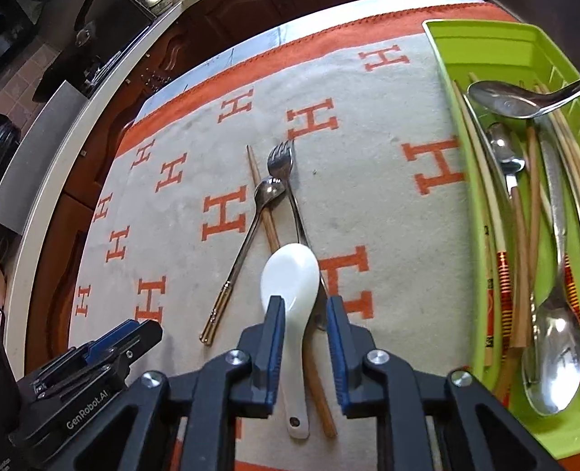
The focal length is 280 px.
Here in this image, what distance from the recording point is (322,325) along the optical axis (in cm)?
15.5

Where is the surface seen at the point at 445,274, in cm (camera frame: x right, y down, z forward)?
(8.6, 2.2, 13.5)

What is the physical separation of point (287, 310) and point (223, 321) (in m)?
0.07

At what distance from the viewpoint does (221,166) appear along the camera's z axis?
256mm

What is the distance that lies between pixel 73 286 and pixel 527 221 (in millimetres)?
617

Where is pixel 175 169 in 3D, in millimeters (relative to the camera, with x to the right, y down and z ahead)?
(-133, -75, 294)

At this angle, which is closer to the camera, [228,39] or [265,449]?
[265,449]

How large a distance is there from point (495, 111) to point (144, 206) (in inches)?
13.84

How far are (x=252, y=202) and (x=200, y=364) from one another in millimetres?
131

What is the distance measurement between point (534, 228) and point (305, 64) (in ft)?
0.92

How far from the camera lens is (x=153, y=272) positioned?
24.2 cm

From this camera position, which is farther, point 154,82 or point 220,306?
point 154,82

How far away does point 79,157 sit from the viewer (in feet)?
1.38

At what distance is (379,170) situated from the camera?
18.0 centimetres

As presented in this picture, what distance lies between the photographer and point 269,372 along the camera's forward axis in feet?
0.25

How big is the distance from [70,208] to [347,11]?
58.6 centimetres

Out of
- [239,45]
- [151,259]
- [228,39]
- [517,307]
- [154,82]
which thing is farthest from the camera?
[228,39]

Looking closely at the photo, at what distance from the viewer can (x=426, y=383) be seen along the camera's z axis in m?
0.07

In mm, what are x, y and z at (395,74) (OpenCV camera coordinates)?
(96, -149, 211)

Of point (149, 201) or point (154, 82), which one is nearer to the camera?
point (149, 201)

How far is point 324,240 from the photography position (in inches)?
6.99

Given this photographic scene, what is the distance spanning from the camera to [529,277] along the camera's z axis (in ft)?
0.30

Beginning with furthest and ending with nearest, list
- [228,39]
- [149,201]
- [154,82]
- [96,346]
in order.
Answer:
[228,39] → [154,82] → [149,201] → [96,346]
